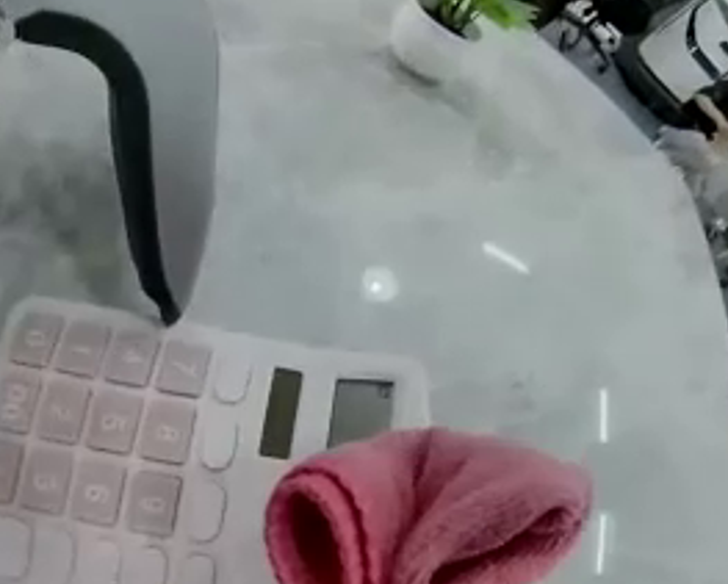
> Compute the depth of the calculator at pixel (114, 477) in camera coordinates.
I'd estimate 0.106 meters.
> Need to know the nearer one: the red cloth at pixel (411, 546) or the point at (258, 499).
The red cloth at pixel (411, 546), I think.
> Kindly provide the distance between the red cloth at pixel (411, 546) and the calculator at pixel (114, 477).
Estimated: 0.090 meters.
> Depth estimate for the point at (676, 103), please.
Its depth is about 2.710 meters.
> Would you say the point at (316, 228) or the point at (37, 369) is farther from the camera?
The point at (316, 228).
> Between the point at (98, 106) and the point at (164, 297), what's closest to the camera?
The nearer one is the point at (164, 297).
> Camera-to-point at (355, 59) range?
Around 0.278 meters.
